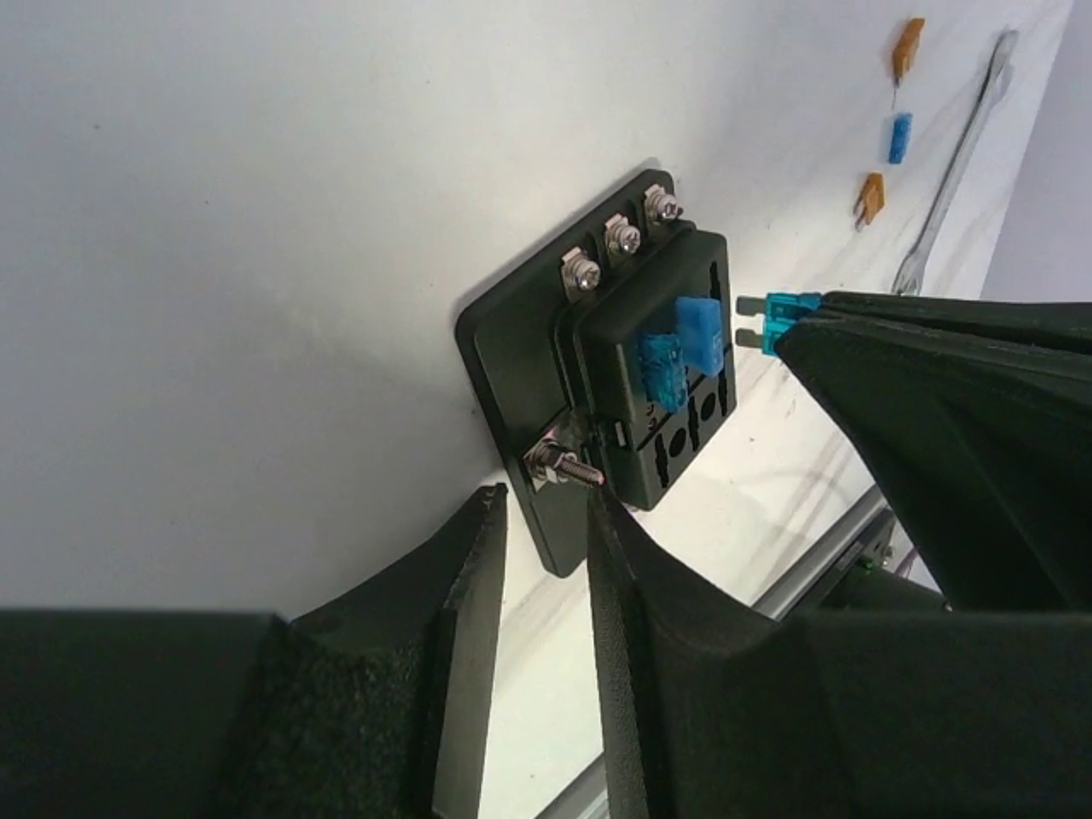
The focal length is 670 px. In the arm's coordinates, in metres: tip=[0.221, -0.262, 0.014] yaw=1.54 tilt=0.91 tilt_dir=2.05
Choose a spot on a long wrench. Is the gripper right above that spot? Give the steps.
Long wrench: at (911, 272)
Going straight down, the gripper lands at: (514, 490)
Offset right in the picture ≈ 0.307 m
Offset up in the picture ≈ -0.015 m (as if seen from straight overhead; perspective puts the point's pixel above the landing spot)
Picture right, in the arm's axes = (cos(yaw), sin(yaw)) = (cos(1.54), sin(1.54)) = (0.031, 1.000)
Picture up, in the arm's axes = (-sin(yaw), cos(yaw)) = (-1.000, 0.031)
Move = offset right × picture right + offset up × picture up = 0.307 × (0.031, 1.000) + (-0.015) × (-1.000, 0.031) = (0.025, 0.307) m
Goal = tip + move = (0.221, -0.262) + (0.025, 0.307) = (0.246, 0.045) m
Distance to move = √(0.025² + 0.307²) = 0.308 m
Lined up (within 0.02 m)? 0.308 ≥ 0.02, so no
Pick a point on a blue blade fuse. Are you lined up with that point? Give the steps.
Blue blade fuse: at (900, 135)
Going straight down, the gripper lands at: (514, 490)
Offset right in the picture ≈ 0.240 m
Offset up in the picture ≈ 0.058 m
Picture right, in the arm's axes = (cos(yaw), sin(yaw)) = (cos(1.54), sin(1.54)) = (0.031, 1.000)
Picture up, in the arm's axes = (-sin(yaw), cos(yaw)) = (-1.000, 0.031)
Move = offset right × picture right + offset up × picture up = 0.240 × (0.031, 1.000) + 0.058 × (-1.000, 0.031) = (-0.051, 0.242) m
Goal = tip + move = (0.221, -0.262) + (-0.051, 0.242) = (0.170, -0.020) m
Distance to move = √((-0.051)² + 0.242²) = 0.247 m
Lined up (within 0.02 m)? 0.247 ≥ 0.02, so no
